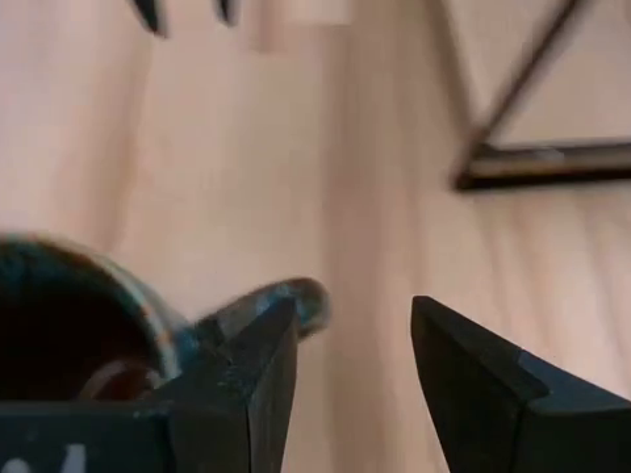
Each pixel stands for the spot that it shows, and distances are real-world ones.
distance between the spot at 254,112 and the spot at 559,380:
23.0 centimeters
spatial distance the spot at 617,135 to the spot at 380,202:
11.9 centimeters
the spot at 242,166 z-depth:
24.5 centimeters
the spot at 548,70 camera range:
21.6 centimeters
